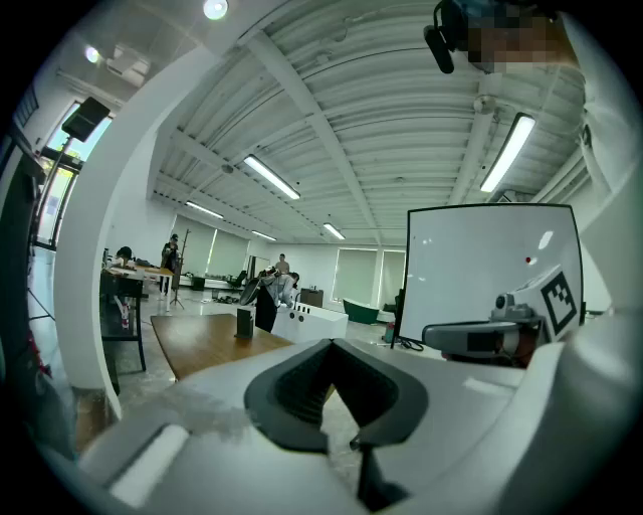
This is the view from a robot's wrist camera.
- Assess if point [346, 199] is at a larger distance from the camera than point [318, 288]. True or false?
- False.
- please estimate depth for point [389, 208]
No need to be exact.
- It's about 10ft away.
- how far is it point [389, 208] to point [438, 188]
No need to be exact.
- 4ft
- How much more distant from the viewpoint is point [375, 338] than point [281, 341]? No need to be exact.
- It's 7ft deeper.
